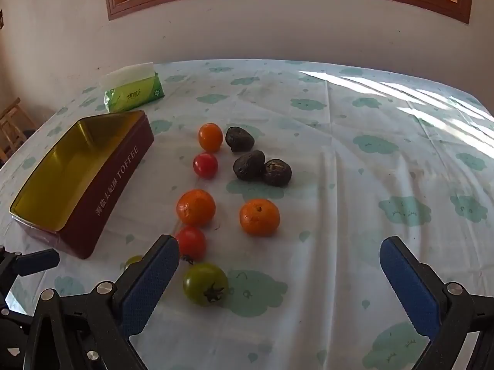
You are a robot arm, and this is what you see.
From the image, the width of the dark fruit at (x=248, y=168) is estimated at 4 centimeters.
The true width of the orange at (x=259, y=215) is 4 centimeters.
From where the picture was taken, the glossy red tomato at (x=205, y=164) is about 26 centimeters away.
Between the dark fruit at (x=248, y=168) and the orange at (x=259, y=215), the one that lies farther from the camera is the dark fruit.
